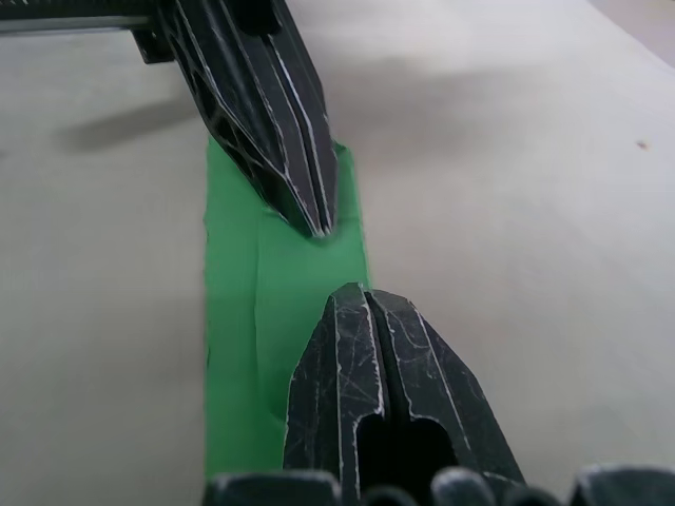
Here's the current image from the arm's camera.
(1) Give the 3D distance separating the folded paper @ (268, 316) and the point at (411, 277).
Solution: 3.5 centimeters
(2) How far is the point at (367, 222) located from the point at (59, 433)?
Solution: 7.9 centimeters
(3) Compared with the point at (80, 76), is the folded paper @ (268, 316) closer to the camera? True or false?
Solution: true
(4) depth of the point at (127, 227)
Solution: 9.8 centimeters
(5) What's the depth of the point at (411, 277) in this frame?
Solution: 10.0 centimeters
